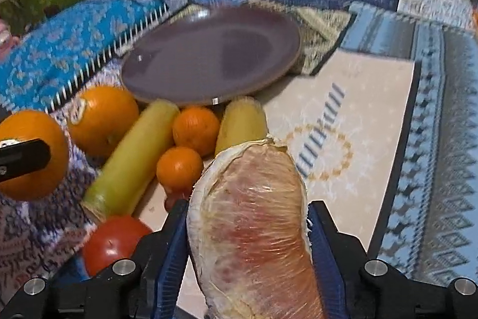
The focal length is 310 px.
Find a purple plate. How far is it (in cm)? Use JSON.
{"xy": [212, 56], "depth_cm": 32.8}
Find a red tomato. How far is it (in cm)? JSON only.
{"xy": [115, 239], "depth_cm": 15.0}
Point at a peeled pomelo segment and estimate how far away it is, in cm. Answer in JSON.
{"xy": [248, 241], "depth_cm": 9.7}
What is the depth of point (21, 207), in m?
0.212
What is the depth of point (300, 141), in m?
0.234
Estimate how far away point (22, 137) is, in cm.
15.7
